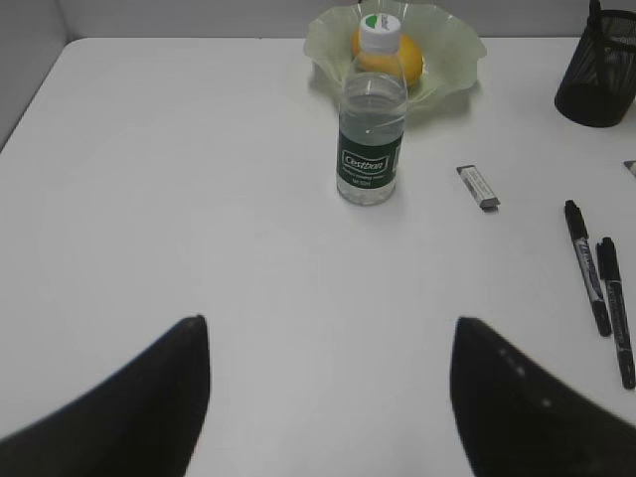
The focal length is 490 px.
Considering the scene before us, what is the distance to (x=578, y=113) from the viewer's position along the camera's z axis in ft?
1.840

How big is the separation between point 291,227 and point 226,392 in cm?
16.2

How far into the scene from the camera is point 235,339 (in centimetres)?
38.1

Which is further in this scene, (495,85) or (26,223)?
(495,85)

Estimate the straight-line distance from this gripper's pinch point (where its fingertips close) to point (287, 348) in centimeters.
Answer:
26.5

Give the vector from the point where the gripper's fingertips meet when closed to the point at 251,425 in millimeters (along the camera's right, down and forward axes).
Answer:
(-48, 105, 218)

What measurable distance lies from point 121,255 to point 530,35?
610 millimetres

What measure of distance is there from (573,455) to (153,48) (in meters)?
0.697

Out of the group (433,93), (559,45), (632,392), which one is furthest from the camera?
(559,45)

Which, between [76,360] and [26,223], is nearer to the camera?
[76,360]

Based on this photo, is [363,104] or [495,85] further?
[495,85]

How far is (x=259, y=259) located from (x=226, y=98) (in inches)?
9.71

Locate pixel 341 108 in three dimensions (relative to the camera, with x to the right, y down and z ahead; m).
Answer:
(0.020, -0.098, 0.424)

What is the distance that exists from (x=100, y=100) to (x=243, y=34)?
21.3 centimetres

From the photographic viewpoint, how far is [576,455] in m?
0.066

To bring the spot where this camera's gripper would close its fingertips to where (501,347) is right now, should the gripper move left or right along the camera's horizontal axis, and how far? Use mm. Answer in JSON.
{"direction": "right", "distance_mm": 35}

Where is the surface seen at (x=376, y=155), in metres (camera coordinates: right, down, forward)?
(0.051, -0.058, 0.428)

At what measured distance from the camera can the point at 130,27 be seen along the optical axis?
661 millimetres

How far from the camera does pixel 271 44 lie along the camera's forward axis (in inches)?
26.41

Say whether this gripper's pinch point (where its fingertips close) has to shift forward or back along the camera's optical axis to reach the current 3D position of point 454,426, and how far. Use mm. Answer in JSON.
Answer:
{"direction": "forward", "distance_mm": 219}

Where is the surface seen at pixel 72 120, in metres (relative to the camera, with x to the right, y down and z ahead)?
(-0.277, -0.114, 0.556)

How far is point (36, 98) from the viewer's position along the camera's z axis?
0.582 meters

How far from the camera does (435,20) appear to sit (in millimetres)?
617

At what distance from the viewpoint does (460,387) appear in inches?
4.40

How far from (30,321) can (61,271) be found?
4.8 centimetres

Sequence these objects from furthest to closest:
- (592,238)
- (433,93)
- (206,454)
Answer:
1. (433,93)
2. (592,238)
3. (206,454)

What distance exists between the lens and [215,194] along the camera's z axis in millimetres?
484
